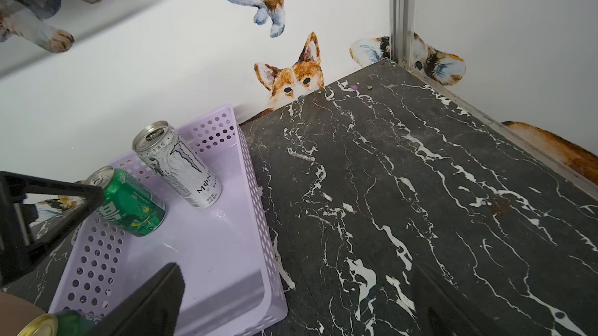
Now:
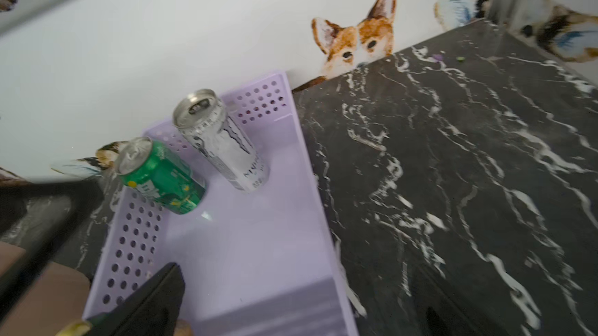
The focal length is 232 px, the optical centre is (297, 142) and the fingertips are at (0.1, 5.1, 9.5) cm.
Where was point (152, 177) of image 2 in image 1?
[113, 199]
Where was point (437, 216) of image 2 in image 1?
[349, 203]
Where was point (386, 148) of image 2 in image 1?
[315, 159]
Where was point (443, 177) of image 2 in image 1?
[355, 174]
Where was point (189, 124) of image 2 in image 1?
[146, 148]
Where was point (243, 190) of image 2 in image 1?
[199, 206]
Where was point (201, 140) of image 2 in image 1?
[156, 160]
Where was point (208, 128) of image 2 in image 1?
[162, 150]
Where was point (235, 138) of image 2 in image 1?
[186, 158]
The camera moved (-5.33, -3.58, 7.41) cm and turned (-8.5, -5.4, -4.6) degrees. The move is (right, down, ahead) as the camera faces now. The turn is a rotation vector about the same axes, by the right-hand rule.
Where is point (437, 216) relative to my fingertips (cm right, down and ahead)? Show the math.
Same point in image 1: (349, 203)
Lens distortion: small
Without the rotation = (349, 203) rotated by (8.5, 5.4, 4.6) degrees = (367, 173)
Disparity in x = 367 - 437 = -70 px
Pixels from centre = 367 - 297 = 70 px
Depth = (focal length · move right - pixels from centre · move ahead) / disparity = (232 · (-5.33) - 70 · 7.41) / (-70) = (-1236.56 - 518.7) / (-70) = -1755.26 / (-70) = 25.1 cm
Right of the camera ≈ 15.3 cm
Down from the camera ≈ 7.5 cm
Offset = (right, down, depth) - fingertips = (15.3, 7.5, 25.1) - (0.1, 5.1, 9.5) = (15.2, 2.4, 15.6) cm
Between the fingers? no
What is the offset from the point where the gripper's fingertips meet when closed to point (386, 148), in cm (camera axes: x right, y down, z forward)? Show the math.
Same point in image 1: (315, 159)
Lens distortion: small
Without the rotation = (315, 159) rotated by (8.5, 5.4, 4.6) degrees = (337, 127)
Disparity in x = 337 - 386 = -49 px
Pixels from centre = 337 - 297 = 40 px
Depth = (focal length · move right - pixels from centre · move ahead) / disparity = (232 · (-5.33) - 40 · 7.41) / (-49) = (-1236.56 - 296.4) / (-49) = -1532.96 / (-49) = 31.3 cm
Right of the camera = (x - centre x) · depth / focal length = (386 - 297) · 31.3 / 232 = 12.0 cm
Down from the camera = (y - centre y) · depth / focal length = (148 - 142) · 31.3 / 232 = 0.8 cm
Offset = (right, down, depth) - fingertips = (12.0, 0.8, 31.3) - (0.1, 5.1, 9.5) = (11.9, -4.3, 21.8) cm
Between the fingers? no
